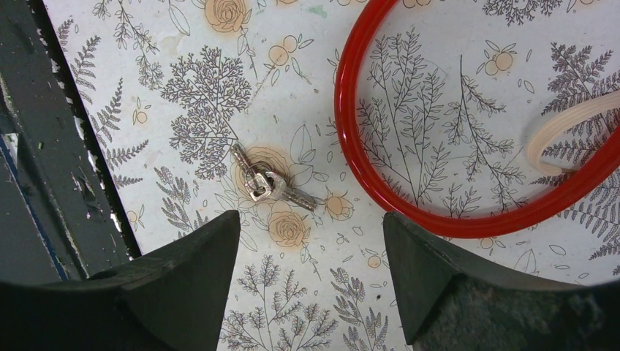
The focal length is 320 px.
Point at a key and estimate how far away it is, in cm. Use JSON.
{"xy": [283, 193], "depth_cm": 21.3}
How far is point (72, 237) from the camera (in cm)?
23.9
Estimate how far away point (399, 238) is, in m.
0.123
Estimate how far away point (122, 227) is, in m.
0.233
